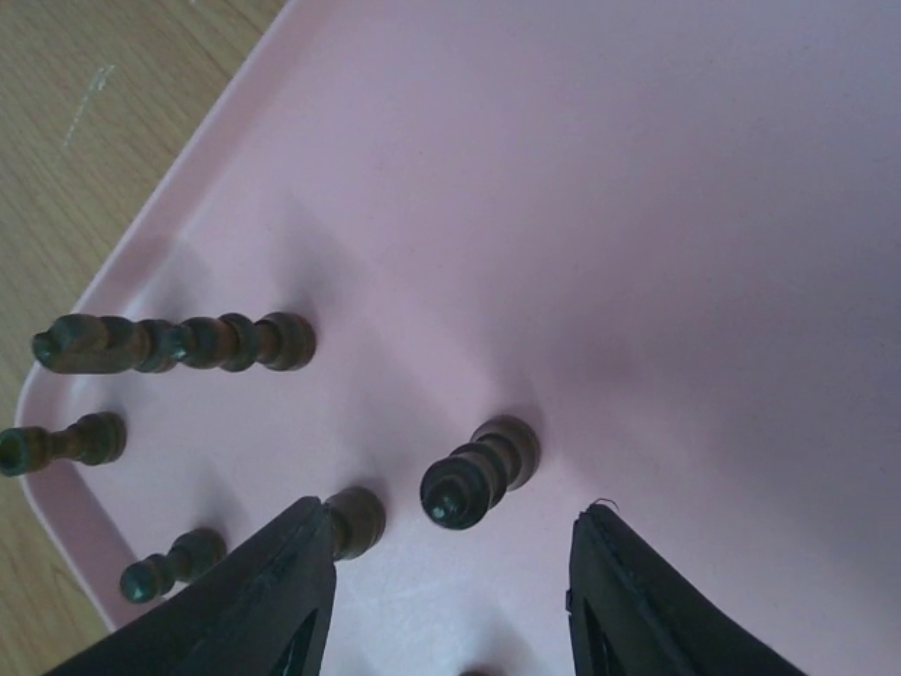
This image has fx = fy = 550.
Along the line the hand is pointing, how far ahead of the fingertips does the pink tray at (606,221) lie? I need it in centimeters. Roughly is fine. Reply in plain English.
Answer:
Measured along the approach axis, the fingertips are short of the pink tray at (606,221) by 6 cm.
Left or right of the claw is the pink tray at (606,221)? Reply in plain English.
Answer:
Measured against the claw, the pink tray at (606,221) lies right.
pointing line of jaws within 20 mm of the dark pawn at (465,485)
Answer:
Yep
